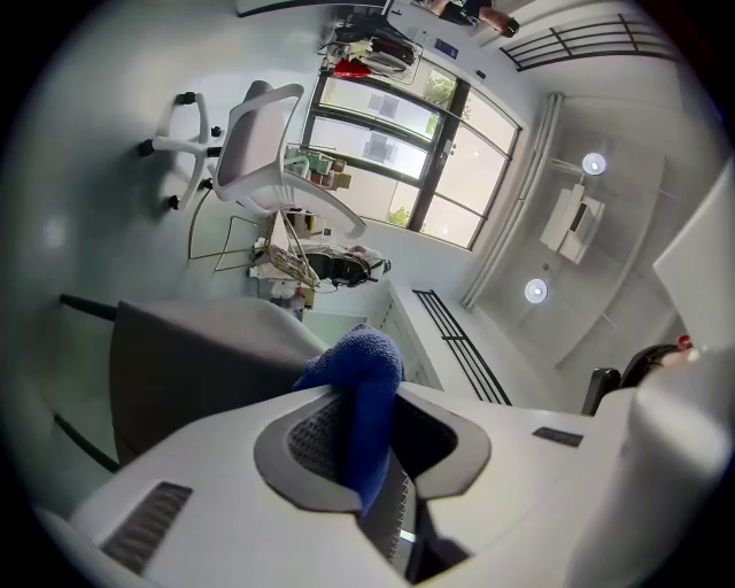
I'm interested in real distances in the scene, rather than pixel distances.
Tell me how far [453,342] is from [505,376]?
49.81 inches

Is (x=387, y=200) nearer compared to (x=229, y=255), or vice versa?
(x=229, y=255)

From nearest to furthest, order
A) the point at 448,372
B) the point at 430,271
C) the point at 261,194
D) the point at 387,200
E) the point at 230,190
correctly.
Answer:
the point at 230,190 → the point at 261,194 → the point at 448,372 → the point at 387,200 → the point at 430,271

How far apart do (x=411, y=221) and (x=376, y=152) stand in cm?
154.0

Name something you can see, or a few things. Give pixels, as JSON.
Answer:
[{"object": "cloth", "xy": [361, 386]}]

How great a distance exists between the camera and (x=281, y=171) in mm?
427

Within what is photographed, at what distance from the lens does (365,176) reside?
9.497 feet

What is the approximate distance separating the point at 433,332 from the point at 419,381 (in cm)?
89.2

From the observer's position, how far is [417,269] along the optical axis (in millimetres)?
3906

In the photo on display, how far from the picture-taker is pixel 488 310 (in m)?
4.041

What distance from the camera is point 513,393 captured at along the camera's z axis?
7.452 ft

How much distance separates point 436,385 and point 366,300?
2.583 meters

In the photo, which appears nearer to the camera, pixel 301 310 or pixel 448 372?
pixel 448 372

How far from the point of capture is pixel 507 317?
3.980m

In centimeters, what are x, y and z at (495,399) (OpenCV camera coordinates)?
(199.6, 157.9, 209.8)

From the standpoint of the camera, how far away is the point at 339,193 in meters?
3.007

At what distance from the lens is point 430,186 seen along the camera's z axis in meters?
3.085

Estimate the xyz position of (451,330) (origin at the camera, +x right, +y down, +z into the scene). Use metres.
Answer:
(1.712, 0.662, 3.253)
